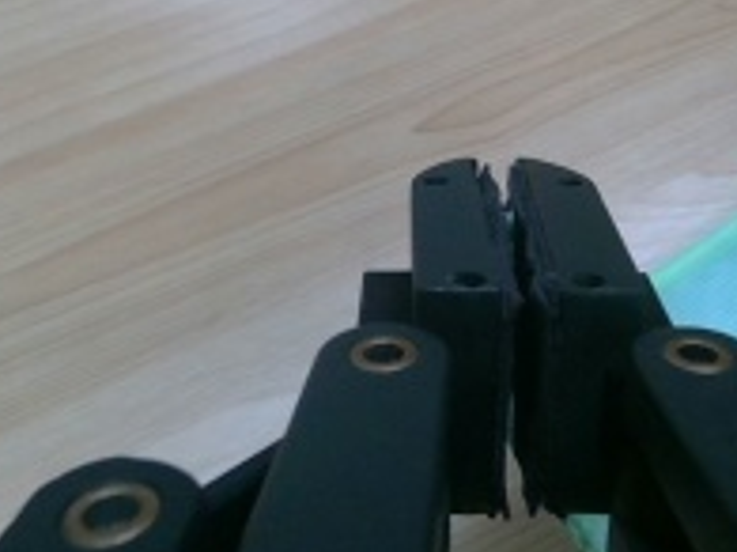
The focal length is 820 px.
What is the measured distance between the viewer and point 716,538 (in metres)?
0.060

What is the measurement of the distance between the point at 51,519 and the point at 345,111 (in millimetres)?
209

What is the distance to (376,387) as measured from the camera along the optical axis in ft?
0.243

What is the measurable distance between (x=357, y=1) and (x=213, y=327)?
12.5 centimetres

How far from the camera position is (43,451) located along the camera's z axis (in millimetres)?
215

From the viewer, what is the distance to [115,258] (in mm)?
238

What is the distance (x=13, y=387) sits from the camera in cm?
22.2

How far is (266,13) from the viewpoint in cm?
27.6

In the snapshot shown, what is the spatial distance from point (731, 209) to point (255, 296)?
146 mm

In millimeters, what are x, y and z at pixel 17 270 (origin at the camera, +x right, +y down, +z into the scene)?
(-97, -2, 237)

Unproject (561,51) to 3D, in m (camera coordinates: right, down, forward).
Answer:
(0.066, -0.076, 0.270)

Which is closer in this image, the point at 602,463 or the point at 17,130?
the point at 602,463

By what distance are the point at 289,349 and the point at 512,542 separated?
0.252ft

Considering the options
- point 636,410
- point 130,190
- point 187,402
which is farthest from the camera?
point 130,190

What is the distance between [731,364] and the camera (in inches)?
2.92

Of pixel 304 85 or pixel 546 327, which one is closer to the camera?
pixel 546 327

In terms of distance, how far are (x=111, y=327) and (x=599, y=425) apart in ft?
0.562

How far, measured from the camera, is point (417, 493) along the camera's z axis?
6.2 cm

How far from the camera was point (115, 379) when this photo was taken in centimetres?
22.3

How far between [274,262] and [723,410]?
0.587 feet

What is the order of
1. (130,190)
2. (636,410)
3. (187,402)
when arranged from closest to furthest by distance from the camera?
(636,410)
(187,402)
(130,190)

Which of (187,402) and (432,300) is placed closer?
(432,300)

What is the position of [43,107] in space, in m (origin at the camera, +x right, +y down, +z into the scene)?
(-0.100, -0.052, 0.260)
